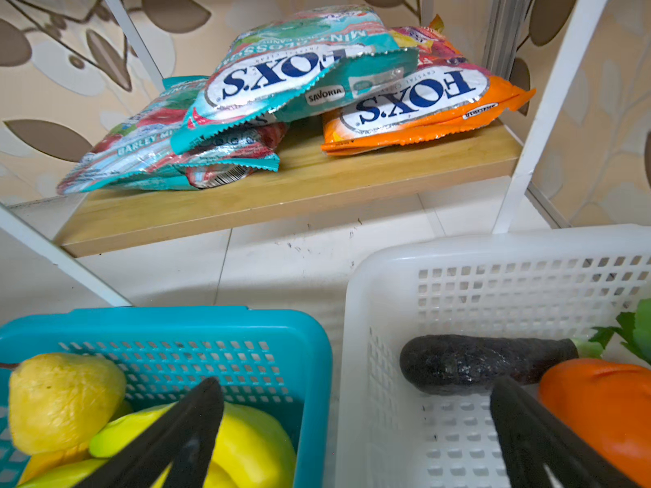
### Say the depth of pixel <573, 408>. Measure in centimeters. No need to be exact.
approx. 15 centimeters

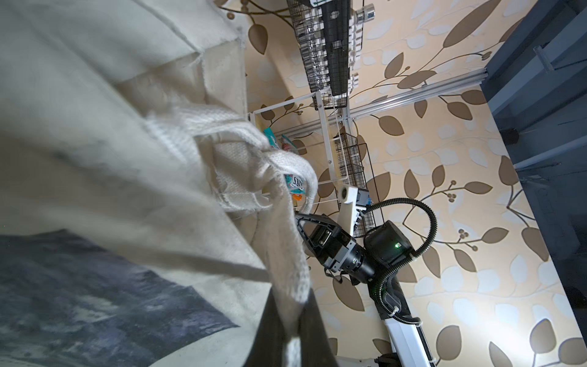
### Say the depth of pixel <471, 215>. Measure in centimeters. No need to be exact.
approx. 75 centimeters

